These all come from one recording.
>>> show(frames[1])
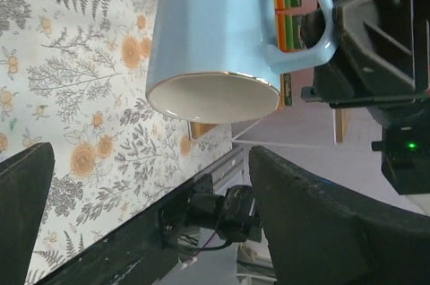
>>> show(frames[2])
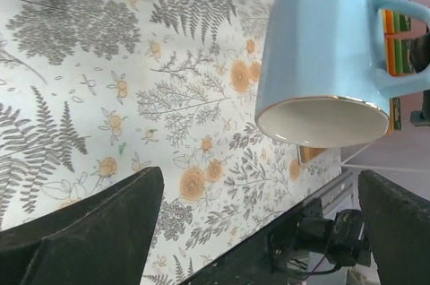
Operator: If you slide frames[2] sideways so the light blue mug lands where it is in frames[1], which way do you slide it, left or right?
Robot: left
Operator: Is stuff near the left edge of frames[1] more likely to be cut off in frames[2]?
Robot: no
